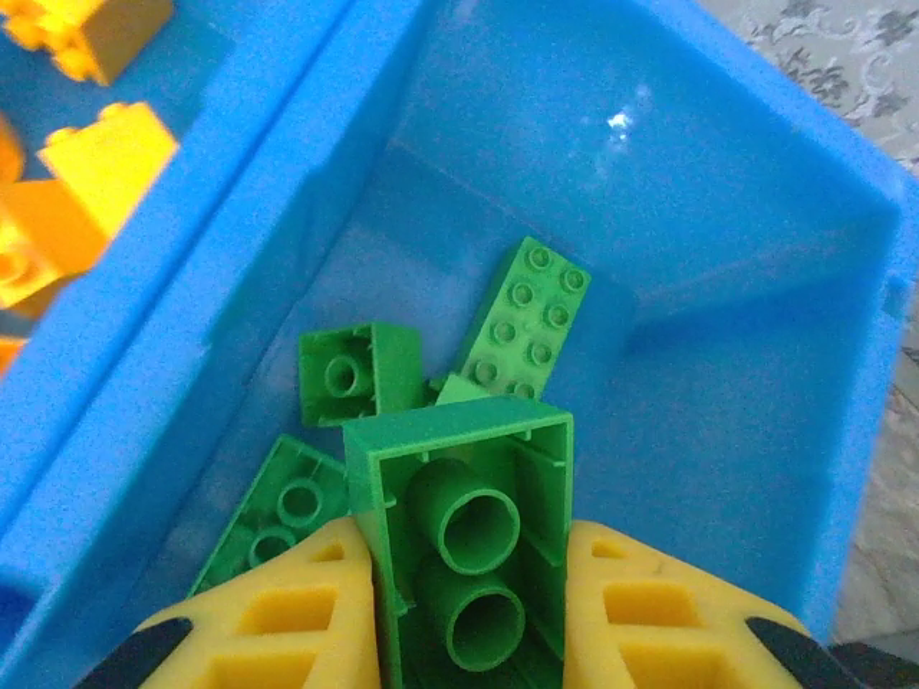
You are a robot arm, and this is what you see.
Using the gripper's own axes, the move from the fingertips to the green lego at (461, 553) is 0.1 centimetres to the left, 0.7 centimetres up and 0.6 centimetres back.
